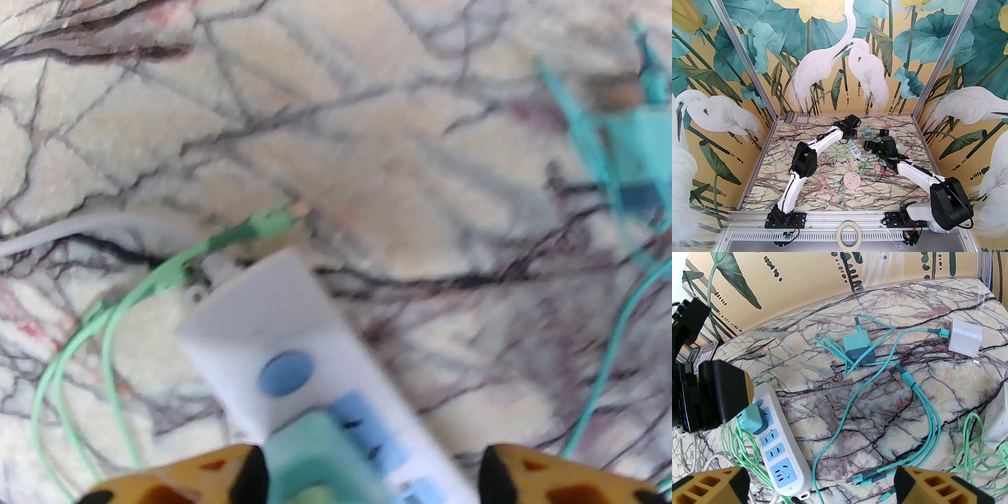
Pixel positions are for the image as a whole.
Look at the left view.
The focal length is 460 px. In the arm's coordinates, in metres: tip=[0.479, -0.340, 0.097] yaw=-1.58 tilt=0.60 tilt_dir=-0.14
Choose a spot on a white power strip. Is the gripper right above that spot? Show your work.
White power strip: pixel (249, 321)
Going straight down, the gripper lands at: (337, 398)
Offset right in the image: about -0.029 m
Offset up in the image: about 0.026 m
Image right, in the arm's axes = (cos(yaw), sin(yaw)) = (cos(-1.58), sin(-1.58)) = (-0.009, -1.000)
Image up, in the arm's axes = (-sin(yaw), cos(yaw)) = (1.000, -0.009)
Move = offset right * image right + offset up * image up = -0.029 * (-0.009, -1.000) + 0.026 * (1.000, -0.009) = (0.026, 0.029) m
Goal = tip + move = (0.479, -0.340) + (0.026, 0.029) = (0.505, -0.311) m
Length of the move = sqrt(0.026^2 + 0.029^2) = 0.039 m
Lined up (within 0.02 m)? 0.039 >= 0.02, so no
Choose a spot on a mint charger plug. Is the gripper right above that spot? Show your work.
Mint charger plug: pixel (328, 480)
Going straight down, the gripper lands at: (337, 398)
Offset right in the image: about -0.005 m
Offset up in the image: about -0.019 m
Image right, in the arm's axes = (cos(yaw), sin(yaw)) = (cos(-1.58), sin(-1.58)) = (-0.009, -1.000)
Image up, in the arm's axes = (-sin(yaw), cos(yaw)) = (1.000, -0.009)
Move = offset right * image right + offset up * image up = -0.005 * (-0.009, -1.000) + (-0.019) * (1.000, -0.009) = (-0.019, 0.005) m
Goal = tip + move = (0.479, -0.340) + (-0.019, 0.005) = (0.460, -0.335) m
Length of the move = sqrt((-0.019)^2 + 0.005^2) = 0.01965 m
Lined up (within 0.02 m)? 0.01965 < 0.02, so yes
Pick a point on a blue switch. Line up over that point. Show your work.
Blue switch: pixel (287, 374)
Going straight down, the gripper lands at: (337, 398)
Offset right in the image: about -0.017 m
Offset up in the image: about 0.009 m
Image right, in the arm's axes = (cos(yaw), sin(yaw)) = (cos(-1.58), sin(-1.58)) = (-0.009, -1.000)
Image up, in the arm's axes = (-sin(yaw), cos(yaw)) = (1.000, -0.009)
Move = offset right * image right + offset up * image up = -0.017 * (-0.009, -1.000) + 0.009 * (1.000, -0.009) = (0.009, 0.017) m
Goal = tip + move = (0.479, -0.340) + (0.009, 0.017) = (0.488, -0.323) m
Length of the move = sqrt(0.009^2 + 0.017^2) = 0.019 m
Lined up to begin with (within 0.02 m)? 0.019 < 0.02, so yes
